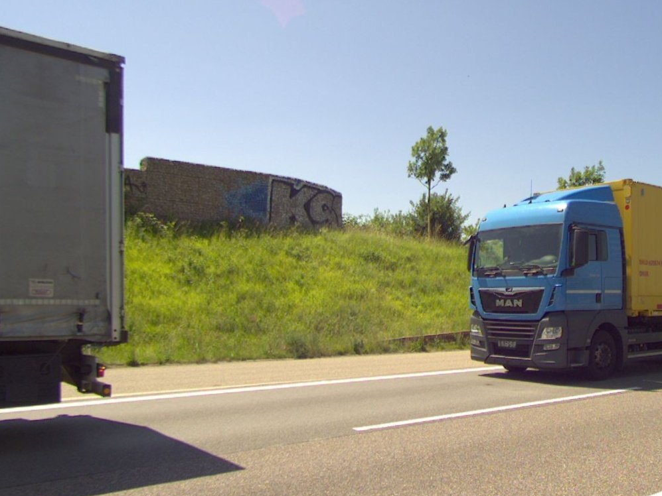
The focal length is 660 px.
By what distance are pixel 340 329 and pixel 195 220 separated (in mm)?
8270

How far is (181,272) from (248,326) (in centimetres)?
350

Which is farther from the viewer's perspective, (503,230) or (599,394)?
(503,230)

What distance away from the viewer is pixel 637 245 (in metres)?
13.1

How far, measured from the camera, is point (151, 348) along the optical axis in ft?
60.7

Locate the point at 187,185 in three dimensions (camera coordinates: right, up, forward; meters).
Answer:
(-5.57, 2.33, 26.78)

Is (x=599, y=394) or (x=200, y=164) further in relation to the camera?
(x=200, y=164)

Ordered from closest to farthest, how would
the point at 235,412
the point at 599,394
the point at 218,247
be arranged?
1. the point at 235,412
2. the point at 599,394
3. the point at 218,247

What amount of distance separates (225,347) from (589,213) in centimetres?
1128

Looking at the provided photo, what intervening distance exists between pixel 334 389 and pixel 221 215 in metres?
17.3

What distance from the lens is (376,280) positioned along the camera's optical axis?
25850 mm

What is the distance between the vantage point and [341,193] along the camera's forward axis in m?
33.6

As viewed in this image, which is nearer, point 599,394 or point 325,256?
point 599,394

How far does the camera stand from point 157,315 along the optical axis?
66.5 feet

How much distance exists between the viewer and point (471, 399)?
9.76 m

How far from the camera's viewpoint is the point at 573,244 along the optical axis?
12.2 m

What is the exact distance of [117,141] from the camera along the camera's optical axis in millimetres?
7293

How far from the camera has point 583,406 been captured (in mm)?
8996

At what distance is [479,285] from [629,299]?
9.98 feet

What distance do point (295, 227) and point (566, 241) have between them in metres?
17.7

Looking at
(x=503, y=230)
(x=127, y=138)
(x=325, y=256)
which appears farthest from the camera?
(x=325, y=256)

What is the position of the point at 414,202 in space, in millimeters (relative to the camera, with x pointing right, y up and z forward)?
(4988, 2600, 39134)

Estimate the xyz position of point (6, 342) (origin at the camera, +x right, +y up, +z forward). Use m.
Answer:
(-3.26, -0.93, 6.96)
